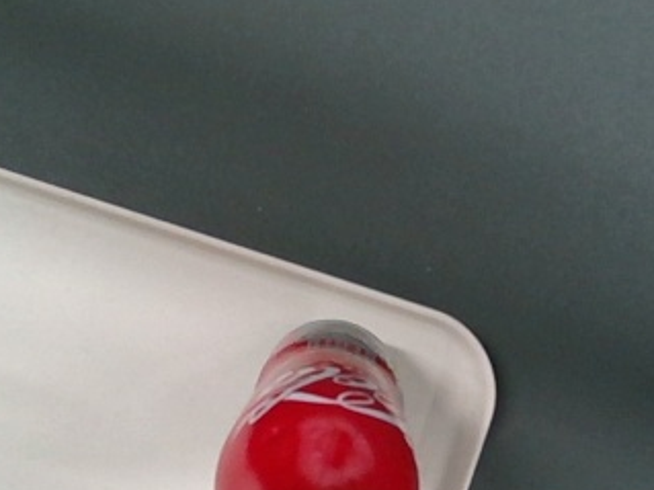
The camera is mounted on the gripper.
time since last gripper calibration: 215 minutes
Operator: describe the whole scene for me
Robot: A red container with white script lettering sits near the rounded corner of a pale tray. The tray lies on a plain dark grey surface, which fills the upper part of the view. The container is cut off by the bottom edge of the photo.
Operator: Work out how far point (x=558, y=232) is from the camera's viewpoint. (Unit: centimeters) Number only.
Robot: 33.9
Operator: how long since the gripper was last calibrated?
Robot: It was last calibrated 215 minutes ago.
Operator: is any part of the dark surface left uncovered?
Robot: Yes, a large area of it is bare.
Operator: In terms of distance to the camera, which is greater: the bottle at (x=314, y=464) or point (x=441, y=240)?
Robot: point (x=441, y=240)
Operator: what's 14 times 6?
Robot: 14 times 6 is 84.
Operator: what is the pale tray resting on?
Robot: A dark grey surface.
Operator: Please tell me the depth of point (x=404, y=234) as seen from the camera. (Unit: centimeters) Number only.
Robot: 34.0
